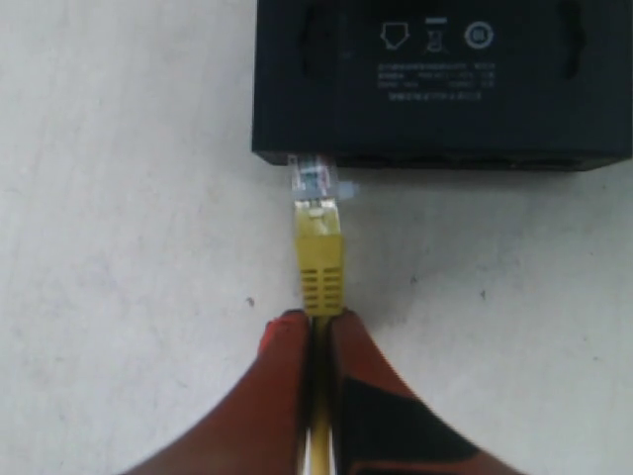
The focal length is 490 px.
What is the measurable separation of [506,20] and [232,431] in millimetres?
96

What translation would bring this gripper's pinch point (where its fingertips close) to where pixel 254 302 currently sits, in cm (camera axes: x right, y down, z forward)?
(-1.9, -0.7, 1.7)

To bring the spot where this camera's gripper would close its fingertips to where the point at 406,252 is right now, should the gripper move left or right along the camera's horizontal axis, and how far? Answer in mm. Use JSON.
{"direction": "right", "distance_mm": 23}

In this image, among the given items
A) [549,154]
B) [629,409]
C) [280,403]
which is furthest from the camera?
[629,409]

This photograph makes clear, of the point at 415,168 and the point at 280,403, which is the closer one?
the point at 280,403

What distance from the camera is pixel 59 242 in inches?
5.63

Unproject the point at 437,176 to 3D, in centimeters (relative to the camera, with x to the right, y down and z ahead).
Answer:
(3.3, -1.0, 13.1)

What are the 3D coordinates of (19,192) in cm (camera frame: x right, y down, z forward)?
(-8.7, -0.7, 14.4)

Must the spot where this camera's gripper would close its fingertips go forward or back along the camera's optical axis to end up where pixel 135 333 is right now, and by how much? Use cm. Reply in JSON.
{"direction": "forward", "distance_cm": 2.1}

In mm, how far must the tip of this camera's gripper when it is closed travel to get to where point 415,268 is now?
33

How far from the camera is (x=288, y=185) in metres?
0.136

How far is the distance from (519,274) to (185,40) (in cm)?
11.2

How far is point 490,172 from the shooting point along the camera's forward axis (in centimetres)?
13.0

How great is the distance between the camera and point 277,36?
0.109 metres

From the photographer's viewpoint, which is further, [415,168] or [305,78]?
[415,168]

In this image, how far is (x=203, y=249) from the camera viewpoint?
13.8 cm

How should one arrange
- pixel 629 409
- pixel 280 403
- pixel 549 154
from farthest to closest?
1. pixel 629 409
2. pixel 549 154
3. pixel 280 403

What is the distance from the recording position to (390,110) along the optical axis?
0.105m

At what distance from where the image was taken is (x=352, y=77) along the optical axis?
0.345ft

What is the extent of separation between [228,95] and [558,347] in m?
0.111

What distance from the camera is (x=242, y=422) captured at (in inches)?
2.79

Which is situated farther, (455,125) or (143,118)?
(143,118)

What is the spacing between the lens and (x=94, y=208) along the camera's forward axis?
0.465ft

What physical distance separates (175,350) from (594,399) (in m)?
0.113

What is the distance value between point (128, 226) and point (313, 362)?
0.071 meters

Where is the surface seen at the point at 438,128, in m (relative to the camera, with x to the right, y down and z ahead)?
(0.027, -0.019, 0.106)

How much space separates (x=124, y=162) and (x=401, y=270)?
3.32 inches
